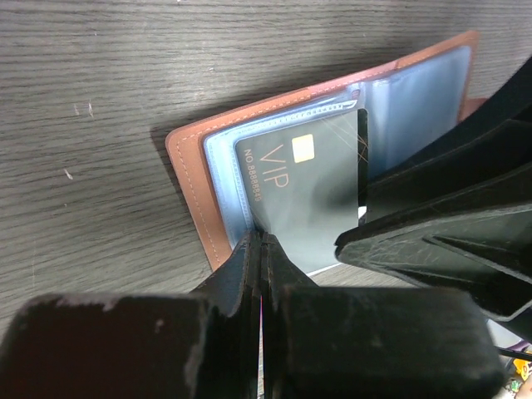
| fingertips to the card holder located at <185, 140> | 2.2 inches. |
| left or right from the gripper to the grey credit card | Right. |
| fingertip approach offset of the grey credit card | 0.7 inches. |
